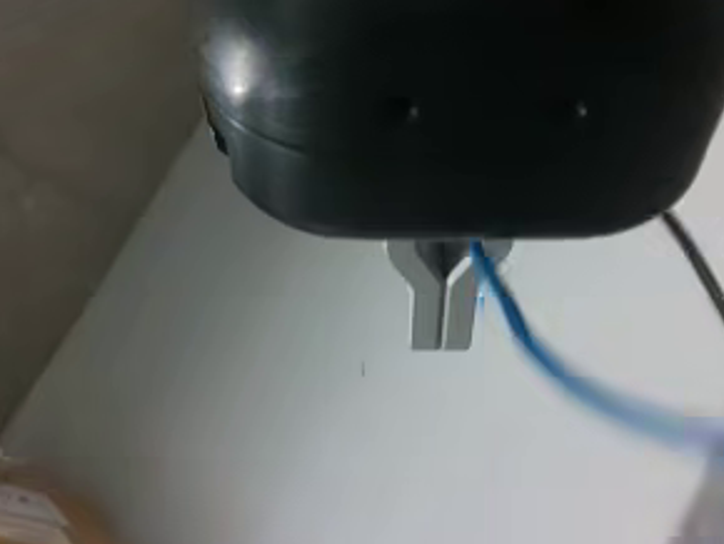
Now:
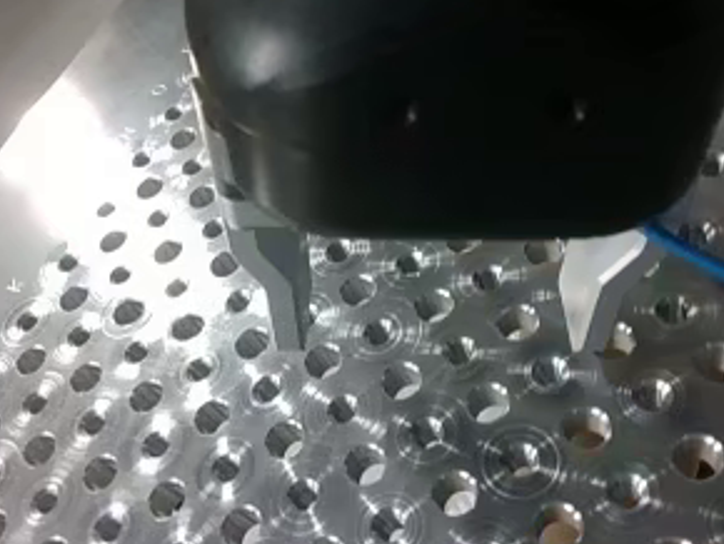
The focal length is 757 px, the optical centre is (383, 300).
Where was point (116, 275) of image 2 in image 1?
out of view
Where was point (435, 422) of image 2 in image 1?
out of view
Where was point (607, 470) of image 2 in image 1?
out of view
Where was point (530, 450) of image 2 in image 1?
out of view
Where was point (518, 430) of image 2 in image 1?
out of view
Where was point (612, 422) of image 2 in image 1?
out of view
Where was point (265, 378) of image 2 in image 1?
out of view
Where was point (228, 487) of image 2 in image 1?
out of view
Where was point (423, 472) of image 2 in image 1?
out of view
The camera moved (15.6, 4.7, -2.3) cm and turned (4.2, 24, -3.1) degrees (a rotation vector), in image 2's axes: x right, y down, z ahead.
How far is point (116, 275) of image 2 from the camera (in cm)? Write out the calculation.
Same point in image 1: out of view, so can't triangulate
Depth by eye ≈ 21.0 cm
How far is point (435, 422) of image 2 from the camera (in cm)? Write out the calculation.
Same point in image 1: out of view, so can't triangulate
Depth by eye ≈ 15.8 cm
